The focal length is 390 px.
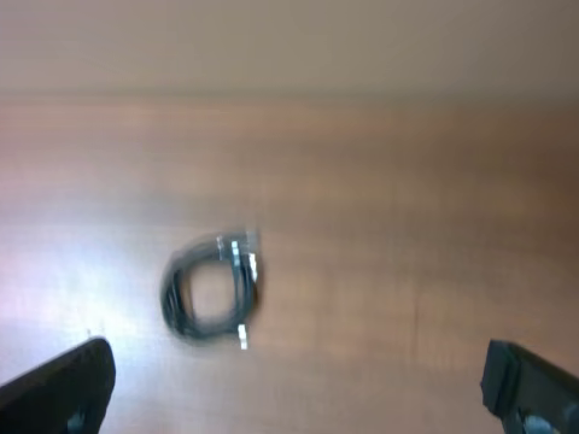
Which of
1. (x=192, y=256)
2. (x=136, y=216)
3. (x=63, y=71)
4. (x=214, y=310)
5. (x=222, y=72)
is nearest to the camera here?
(x=214, y=310)

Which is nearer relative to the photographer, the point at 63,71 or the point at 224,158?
the point at 224,158

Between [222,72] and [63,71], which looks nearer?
[222,72]

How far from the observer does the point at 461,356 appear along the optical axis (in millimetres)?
422

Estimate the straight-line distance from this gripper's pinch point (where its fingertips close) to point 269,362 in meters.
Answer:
0.375

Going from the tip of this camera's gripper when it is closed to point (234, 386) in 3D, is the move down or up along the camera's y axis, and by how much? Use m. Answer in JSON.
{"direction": "down", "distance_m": 0.154}

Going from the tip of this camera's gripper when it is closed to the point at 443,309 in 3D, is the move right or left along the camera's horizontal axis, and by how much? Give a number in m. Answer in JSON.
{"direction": "right", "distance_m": 0.176}

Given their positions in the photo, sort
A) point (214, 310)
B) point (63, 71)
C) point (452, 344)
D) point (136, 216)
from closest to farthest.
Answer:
1. point (452, 344)
2. point (214, 310)
3. point (136, 216)
4. point (63, 71)

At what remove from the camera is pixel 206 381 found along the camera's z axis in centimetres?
44.3

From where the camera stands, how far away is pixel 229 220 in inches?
21.49

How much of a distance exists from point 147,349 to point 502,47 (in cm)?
59.9

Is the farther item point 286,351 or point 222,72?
point 222,72

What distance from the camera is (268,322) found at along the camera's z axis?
46.7 centimetres

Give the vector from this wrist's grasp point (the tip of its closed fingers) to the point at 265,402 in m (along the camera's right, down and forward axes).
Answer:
(-0.029, 0.166, 0.330)

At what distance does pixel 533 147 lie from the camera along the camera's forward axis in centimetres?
54.5

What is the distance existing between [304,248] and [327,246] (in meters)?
0.030

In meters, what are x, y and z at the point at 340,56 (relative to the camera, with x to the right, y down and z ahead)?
(0.075, -0.234, 0.564)

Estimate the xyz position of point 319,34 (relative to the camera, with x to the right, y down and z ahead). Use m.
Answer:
(0.041, -0.253, 0.537)

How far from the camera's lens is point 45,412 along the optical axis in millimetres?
72

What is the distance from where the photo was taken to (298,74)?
60.3 cm

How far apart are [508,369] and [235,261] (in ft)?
1.454

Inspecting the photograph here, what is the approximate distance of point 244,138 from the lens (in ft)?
2.024

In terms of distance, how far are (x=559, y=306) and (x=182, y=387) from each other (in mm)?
438

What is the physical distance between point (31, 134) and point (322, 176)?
19.92 inches

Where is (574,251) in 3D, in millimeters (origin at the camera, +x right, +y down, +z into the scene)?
(351, 42, 463)

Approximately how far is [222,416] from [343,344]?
0.152 metres

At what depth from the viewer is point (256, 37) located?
1.828ft
